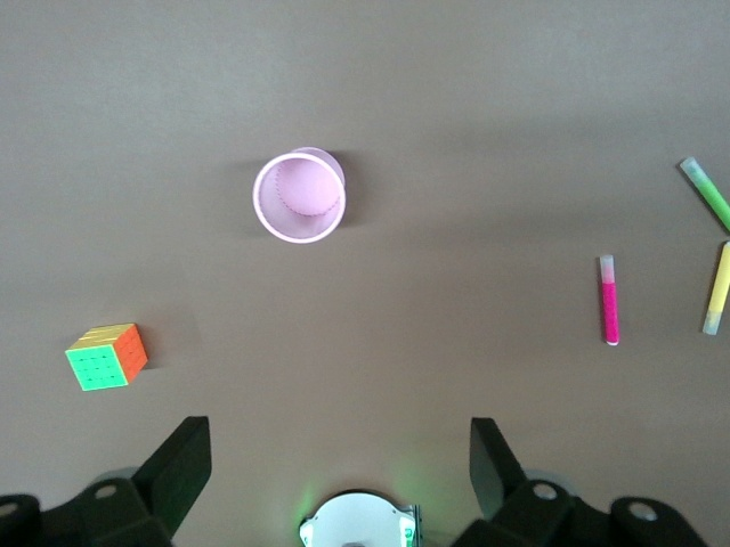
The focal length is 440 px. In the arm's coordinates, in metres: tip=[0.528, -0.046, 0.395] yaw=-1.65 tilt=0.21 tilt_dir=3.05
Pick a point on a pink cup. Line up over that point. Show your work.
Pink cup: pixel (300, 185)
Where the gripper would land: (360, 231)
Offset right in the image ≈ -0.068 m
Offset up in the image ≈ 0.060 m
Image right, in the arm's axes = (cos(yaw), sin(yaw)) = (cos(-1.65), sin(-1.65)) = (-0.079, -0.997)
Image up, in the arm's axes = (-sin(yaw), cos(yaw)) = (0.997, -0.079)
Move = offset right × image right + offset up × image up = -0.068 × (-0.079, -0.997) + 0.060 × (0.997, -0.079) = (0.065, 0.063) m
Target = tip + move = (0.528, -0.046) + (0.065, 0.063) = (0.593, 0.017) m
Distance to move = √(0.065² + 0.063²) = 0.091 m
Lined up already (within 0.02 m)? 0.091 ≥ 0.02, so no
